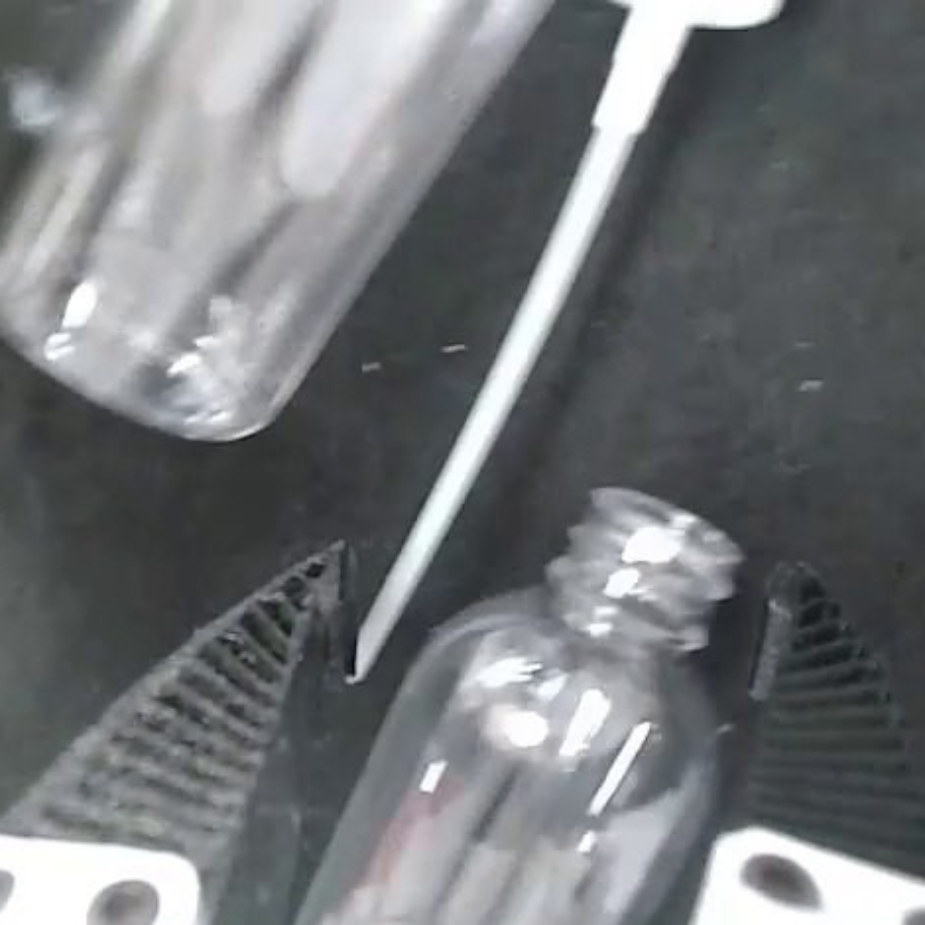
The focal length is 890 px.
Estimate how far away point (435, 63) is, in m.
0.121
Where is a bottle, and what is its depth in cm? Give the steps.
Location: (246, 148)
Edge pixels: (102, 55), (388, 244)
Size in pixels = sqrt((388 - 102)^2 + (244 - 55)^2) = 343 px
Real size ≈ 5.4 cm
Distance from the camera = focal length * real size / size in pixels = 890 * 5.4 / 343 = 14.0 cm
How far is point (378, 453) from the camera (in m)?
0.139
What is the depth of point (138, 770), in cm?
9.0
